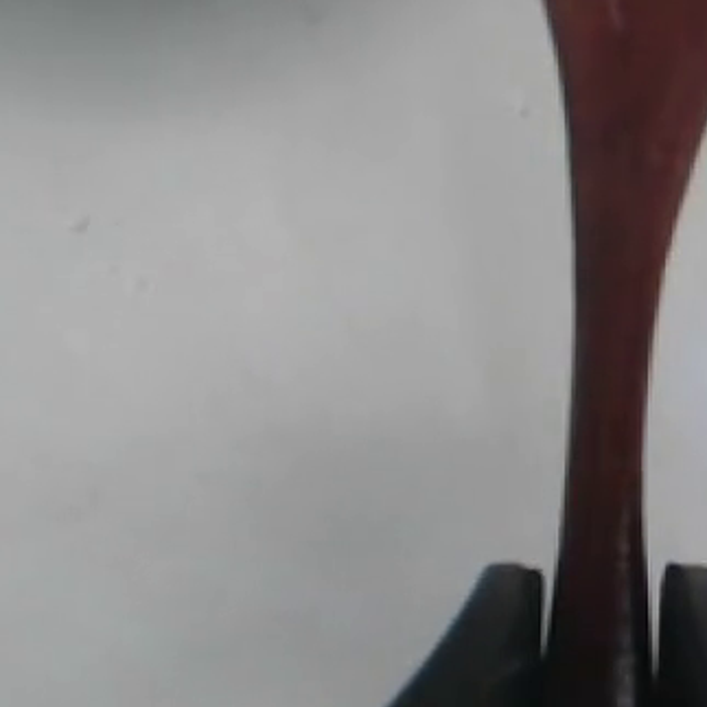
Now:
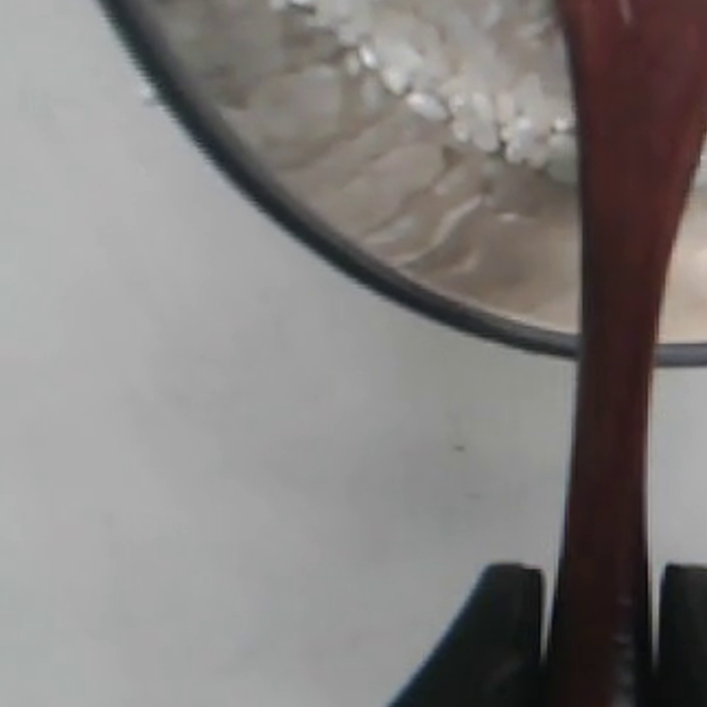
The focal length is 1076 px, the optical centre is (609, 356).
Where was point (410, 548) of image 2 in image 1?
[94, 361]
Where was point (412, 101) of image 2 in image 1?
out of view
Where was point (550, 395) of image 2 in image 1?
[142, 129]
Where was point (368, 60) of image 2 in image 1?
out of view
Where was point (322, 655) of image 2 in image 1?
[70, 520]
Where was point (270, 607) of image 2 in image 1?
out of view
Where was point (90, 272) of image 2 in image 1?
out of view
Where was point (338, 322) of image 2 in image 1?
out of view
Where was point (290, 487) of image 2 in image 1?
out of view
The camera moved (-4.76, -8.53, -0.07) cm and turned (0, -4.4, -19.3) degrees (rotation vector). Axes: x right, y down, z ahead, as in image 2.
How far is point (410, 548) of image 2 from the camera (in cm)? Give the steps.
In image 1: (94, 361)
Lens distortion: small
With the camera's turn undone = (94, 361) rotated by (0, 4.4, 19.3) degrees = (217, 209)
Parallax in y = 209 − 548 = -339 px
Pixels from centre = 209 − 356 = -147 px
Depth = (focal length × move down − pixels from centre × move ahead) / parallax = (1076 × (-8.53) − (-147) × (-0.07)) / (-339) = (-9178.28 − 10.29) / (-339) = -9188.57 / (-339) = 27.1 cm
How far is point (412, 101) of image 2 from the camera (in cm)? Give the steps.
In image 1: out of view, so can't triangulate
Depth by eye ≈ 12.5 cm
